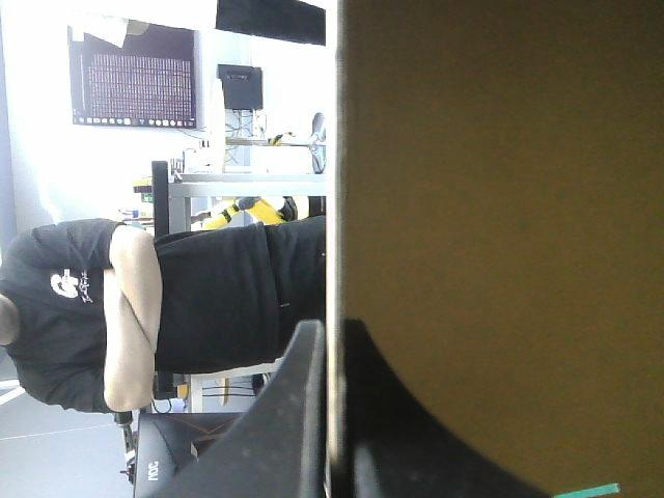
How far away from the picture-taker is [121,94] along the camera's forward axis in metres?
4.194

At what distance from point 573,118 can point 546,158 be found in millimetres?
13

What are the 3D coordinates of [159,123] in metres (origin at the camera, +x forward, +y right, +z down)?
(4.331, -1.416, -0.838)

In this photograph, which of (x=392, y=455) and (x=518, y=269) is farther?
(x=518, y=269)

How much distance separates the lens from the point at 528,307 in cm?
14.5

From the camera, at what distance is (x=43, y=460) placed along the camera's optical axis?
3.213 metres

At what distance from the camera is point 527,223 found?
0.464 feet

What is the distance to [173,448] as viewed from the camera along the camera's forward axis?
4.771 ft

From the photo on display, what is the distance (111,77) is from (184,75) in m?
0.566

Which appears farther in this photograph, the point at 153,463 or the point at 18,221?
the point at 18,221

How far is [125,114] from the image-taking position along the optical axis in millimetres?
4220

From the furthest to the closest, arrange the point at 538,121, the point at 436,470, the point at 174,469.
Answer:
the point at 174,469 > the point at 538,121 > the point at 436,470

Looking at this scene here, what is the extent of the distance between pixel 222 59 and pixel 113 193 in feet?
4.805

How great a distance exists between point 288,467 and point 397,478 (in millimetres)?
14

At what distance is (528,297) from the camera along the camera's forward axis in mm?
145

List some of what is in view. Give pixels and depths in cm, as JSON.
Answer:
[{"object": "box", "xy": [498, 208], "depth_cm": 14.0}]

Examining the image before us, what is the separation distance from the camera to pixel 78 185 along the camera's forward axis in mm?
4248

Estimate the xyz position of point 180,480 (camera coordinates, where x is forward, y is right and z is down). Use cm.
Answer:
(6.2, -1.8, 3.1)
